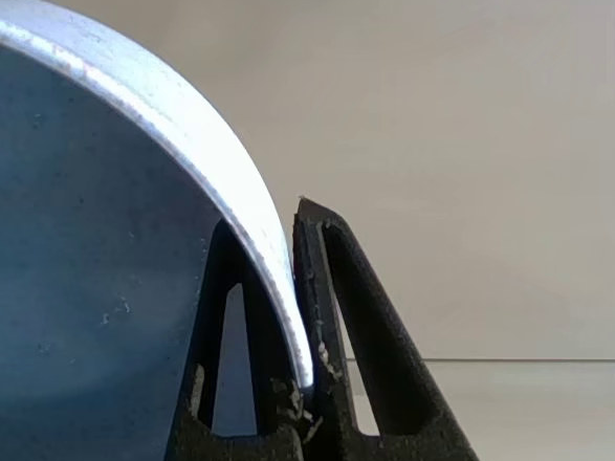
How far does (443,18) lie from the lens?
0.207 metres

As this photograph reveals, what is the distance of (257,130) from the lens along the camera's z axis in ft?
0.788

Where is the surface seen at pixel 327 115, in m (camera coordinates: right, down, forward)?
(0.006, -0.038, 0.232)

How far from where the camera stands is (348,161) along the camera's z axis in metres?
0.243

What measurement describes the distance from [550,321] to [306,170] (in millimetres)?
114

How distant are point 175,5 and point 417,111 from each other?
85 mm

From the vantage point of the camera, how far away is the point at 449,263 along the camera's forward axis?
10.43 inches

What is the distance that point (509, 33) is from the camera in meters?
0.207

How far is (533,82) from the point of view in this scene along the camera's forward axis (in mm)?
215

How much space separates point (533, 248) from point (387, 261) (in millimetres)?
53

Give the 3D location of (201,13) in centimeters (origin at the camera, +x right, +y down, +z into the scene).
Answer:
(-3.4, -6.8, 21.5)

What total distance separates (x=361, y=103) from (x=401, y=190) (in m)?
0.037

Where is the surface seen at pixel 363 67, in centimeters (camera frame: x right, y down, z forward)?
(1.6, -5.1, 22.0)

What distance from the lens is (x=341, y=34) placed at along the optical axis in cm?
21.4

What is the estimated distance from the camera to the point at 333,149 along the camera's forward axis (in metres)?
0.241

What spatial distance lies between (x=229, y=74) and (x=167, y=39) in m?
0.024

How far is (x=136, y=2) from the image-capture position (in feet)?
0.708
